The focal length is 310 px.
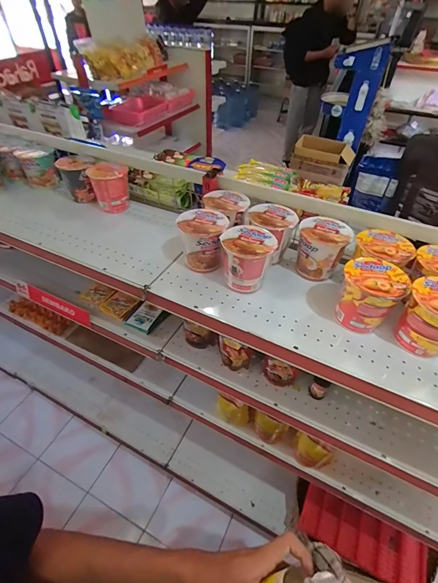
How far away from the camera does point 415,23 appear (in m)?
1.949

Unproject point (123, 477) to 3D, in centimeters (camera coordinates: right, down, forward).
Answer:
(-42.1, 82.1, 134.3)

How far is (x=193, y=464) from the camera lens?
122.6cm

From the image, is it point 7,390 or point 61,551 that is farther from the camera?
point 7,390

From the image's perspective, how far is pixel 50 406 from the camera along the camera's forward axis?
150.3cm

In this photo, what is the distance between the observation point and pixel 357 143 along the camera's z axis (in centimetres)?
205.4

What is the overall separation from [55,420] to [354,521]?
1324 millimetres

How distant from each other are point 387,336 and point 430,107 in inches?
87.35

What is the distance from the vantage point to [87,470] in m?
1.355

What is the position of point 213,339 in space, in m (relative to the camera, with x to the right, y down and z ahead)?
(-0.015, 0.124, 0.794)

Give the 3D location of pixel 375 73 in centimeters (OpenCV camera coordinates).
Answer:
(93.9, -130.6, 183.1)

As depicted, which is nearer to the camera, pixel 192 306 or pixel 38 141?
pixel 192 306

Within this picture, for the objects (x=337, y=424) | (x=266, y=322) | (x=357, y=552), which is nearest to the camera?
(x=266, y=322)

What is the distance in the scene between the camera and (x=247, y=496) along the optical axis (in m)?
1.163

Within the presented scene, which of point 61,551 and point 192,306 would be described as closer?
point 61,551

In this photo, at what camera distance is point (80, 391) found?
1.483 meters

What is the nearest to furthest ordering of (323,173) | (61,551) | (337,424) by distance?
1. (61,551)
2. (337,424)
3. (323,173)

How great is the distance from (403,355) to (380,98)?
6.711 ft

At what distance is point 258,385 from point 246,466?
0.624 m

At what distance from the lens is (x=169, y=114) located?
2512 mm

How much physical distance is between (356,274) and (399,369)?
0.180 meters

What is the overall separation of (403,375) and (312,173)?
1.902m

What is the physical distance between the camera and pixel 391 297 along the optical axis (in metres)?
0.504
